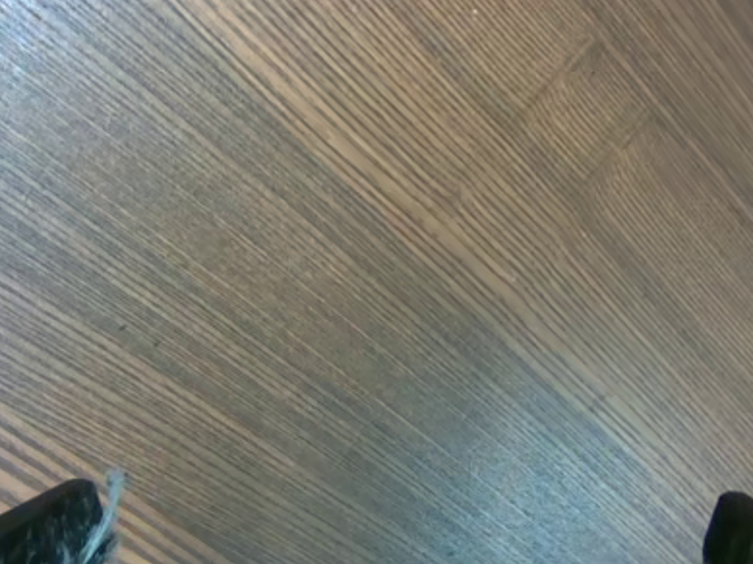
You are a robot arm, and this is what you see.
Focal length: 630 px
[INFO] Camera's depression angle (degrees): 72
